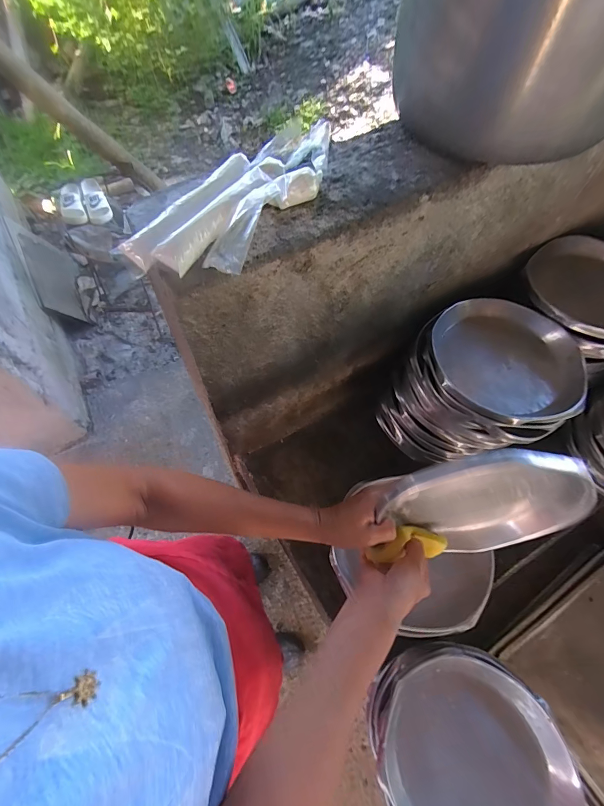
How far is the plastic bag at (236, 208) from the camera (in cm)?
29.4
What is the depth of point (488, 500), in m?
0.350
